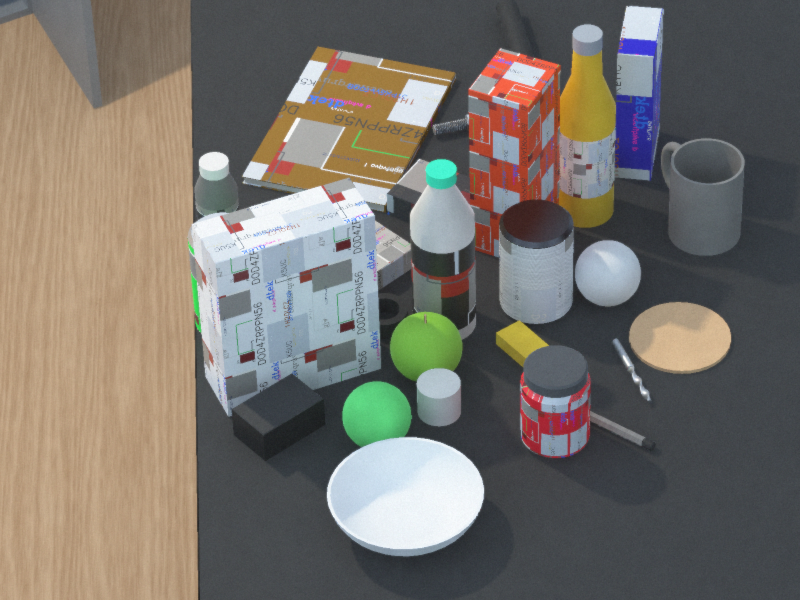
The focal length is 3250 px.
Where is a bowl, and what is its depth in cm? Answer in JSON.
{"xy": [405, 496], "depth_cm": 310.3}
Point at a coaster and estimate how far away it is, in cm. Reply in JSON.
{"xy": [680, 337], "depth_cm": 325.9}
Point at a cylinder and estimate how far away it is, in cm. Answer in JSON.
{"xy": [439, 397], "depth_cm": 315.5}
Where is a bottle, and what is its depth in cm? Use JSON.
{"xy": [587, 134], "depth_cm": 331.0}
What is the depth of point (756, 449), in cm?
314.3
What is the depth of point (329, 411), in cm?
319.8
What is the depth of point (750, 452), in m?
3.14
